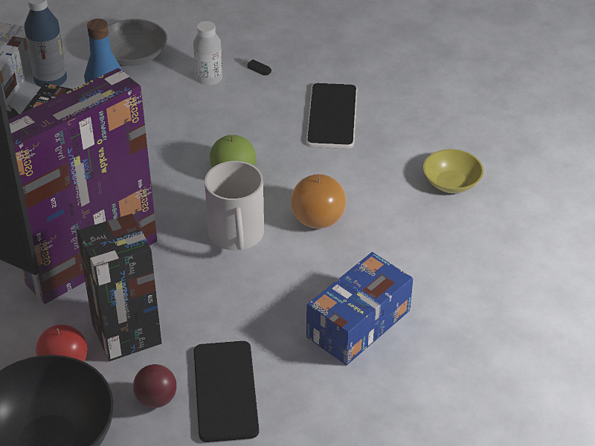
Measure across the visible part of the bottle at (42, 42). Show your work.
Actual size ≈ 5.5 cm
Endpoints: (28, 45), (61, 40)
Size in pixels = √((61 - 28)² + (45 - 40)²) = 33 px
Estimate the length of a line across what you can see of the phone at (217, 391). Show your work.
Actual size ≈ 7.6 cm
Endpoints: (196, 393), (254, 388)
Size in pixels = √((254 - 196)² + (393 - 388)²) = 58 px
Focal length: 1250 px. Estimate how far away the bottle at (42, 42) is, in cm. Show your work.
Distance from the camera = focal length · actual size / size in pixels = 1250 · 5.5 / 33 = 208.3 cm
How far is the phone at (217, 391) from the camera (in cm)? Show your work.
Distance from the camera = focal length · actual size / size in pixels = 1250 · 7.6 / 58 = 163.8 cm
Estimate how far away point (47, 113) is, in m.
1.614
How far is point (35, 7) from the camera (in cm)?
202.5
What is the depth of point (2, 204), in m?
1.569
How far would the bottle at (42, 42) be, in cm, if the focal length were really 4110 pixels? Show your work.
Distance from the camera = focal length · actual size / size in pixels = 4110 · 5.5 / 33 = 685.0 cm
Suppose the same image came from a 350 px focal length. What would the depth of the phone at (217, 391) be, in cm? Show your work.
Distance from the camera = focal length · actual size / size in pixels = 350 · 7.6 / 58 = 45.9 cm
